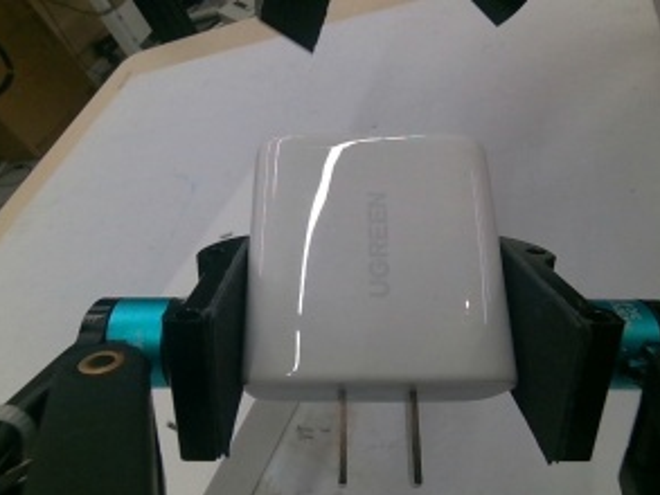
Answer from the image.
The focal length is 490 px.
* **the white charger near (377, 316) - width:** 5.1 centimetres.
